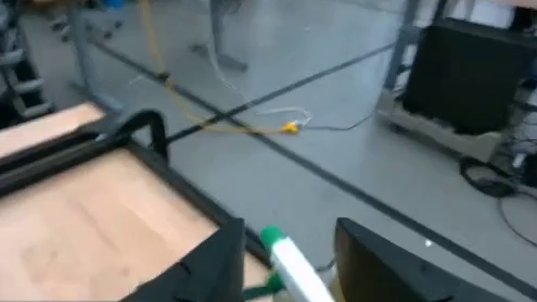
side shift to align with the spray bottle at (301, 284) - 2.0 cm to the right.
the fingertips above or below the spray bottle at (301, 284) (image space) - Above.
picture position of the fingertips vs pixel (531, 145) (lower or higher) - Lower.
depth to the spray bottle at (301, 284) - 22.4 cm.
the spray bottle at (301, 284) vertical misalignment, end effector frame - 9.2 cm down.
